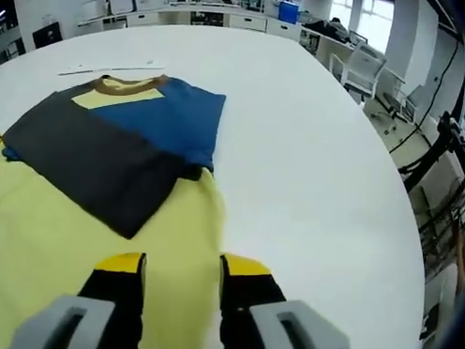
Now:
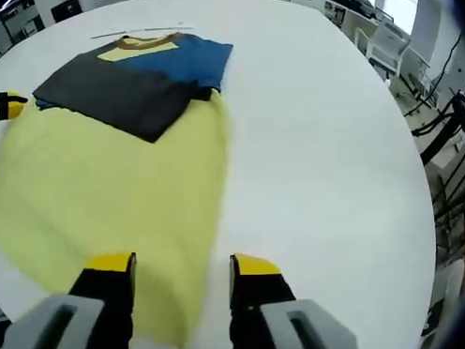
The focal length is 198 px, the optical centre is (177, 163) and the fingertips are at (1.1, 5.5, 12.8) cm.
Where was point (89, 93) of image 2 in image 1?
[60, 150]
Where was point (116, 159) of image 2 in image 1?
[84, 248]
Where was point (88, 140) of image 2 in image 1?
[53, 216]
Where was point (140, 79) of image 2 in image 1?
[118, 140]
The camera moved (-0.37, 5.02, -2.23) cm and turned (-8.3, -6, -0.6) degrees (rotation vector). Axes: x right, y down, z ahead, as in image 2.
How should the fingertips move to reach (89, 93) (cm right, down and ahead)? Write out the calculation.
In image 1: (60, 150)
Lens distortion: too large to triangulate
Depth ≈ 25.4 cm
Right of the camera ≈ -12.8 cm
Down from the camera ≈ -10.1 cm
Offset = (right, down, depth) - fingertips = (-12.8, -10.1, 25.4) - (1.1, 5.5, 12.8) = (-13.9, -15.6, 12.6) cm
Between the fingers? no
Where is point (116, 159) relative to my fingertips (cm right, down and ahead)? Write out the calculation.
In image 1: (84, 248)
Lens distortion: too large to triangulate
Depth ≈ 18.4 cm
Right of the camera ≈ -5.9 cm
Down from the camera ≈ -0.4 cm
Offset = (right, down, depth) - fingertips = (-5.9, -0.4, 18.4) - (1.1, 5.5, 12.8) = (-7.0, -5.9, 5.6) cm
Between the fingers? no
